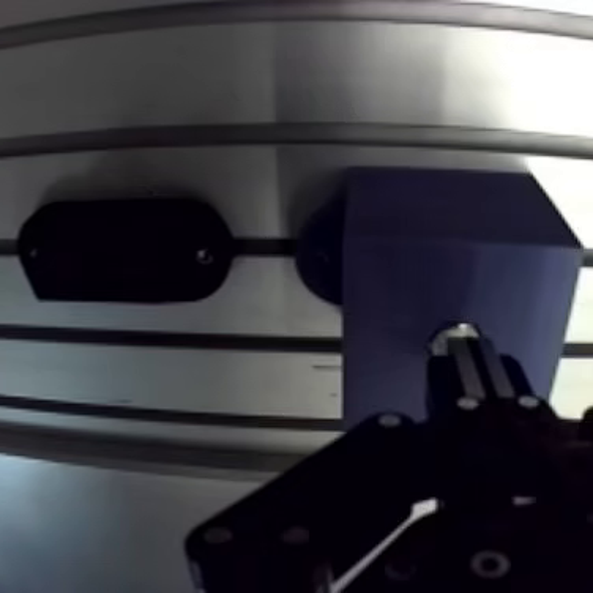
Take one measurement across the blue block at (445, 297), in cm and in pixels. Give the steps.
Physical size ≈ 7.2 cm
Edges: (344, 297), (571, 297)
Apparent size = 571 − 344 = 227 px
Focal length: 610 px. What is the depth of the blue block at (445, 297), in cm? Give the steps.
Depth = focal length × physical size ÷ apparent size = 610 × 7.2 ÷ 227 = 19.3 cm
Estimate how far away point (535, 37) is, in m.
0.208
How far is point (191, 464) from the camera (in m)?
0.318
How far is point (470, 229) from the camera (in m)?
0.187
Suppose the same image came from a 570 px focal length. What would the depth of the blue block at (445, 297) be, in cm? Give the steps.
Depth = focal length × physical size ÷ apparent size = 570 × 7.2 ÷ 227 = 18.1 cm
